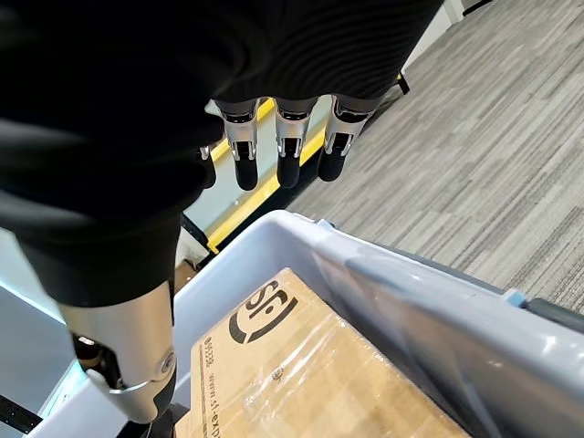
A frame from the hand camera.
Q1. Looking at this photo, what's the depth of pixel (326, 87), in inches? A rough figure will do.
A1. approximately 3in

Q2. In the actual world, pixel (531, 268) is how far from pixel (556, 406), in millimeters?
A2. approximately 587mm

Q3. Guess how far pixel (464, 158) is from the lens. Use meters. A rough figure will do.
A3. approximately 0.82m

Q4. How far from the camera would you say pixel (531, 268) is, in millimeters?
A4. approximately 503mm

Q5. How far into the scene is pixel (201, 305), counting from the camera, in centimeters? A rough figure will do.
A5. approximately 28cm

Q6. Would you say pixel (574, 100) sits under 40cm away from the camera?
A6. no

